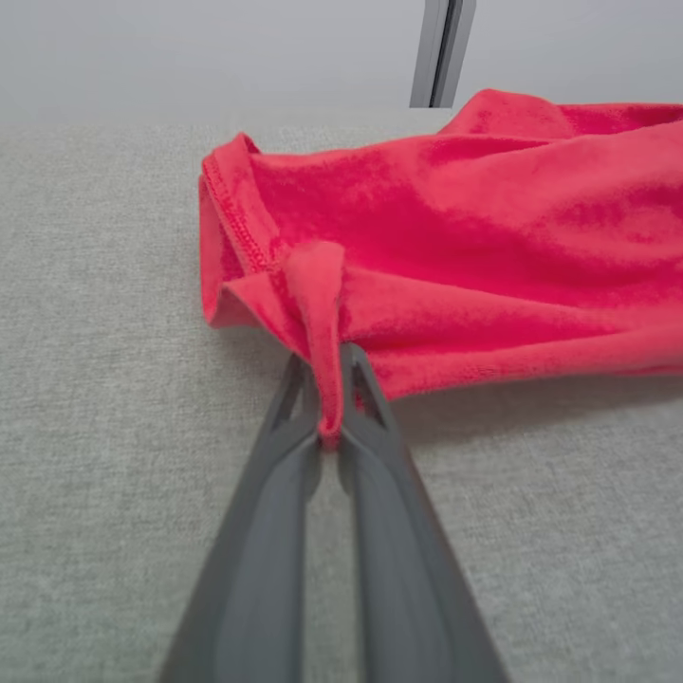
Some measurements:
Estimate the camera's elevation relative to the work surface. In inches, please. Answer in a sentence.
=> The lens's height over the work surface is 5.0 inches.
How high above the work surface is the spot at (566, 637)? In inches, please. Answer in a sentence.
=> Measured up from the work surface, the spot at (566, 637) is at 0.0 inches.
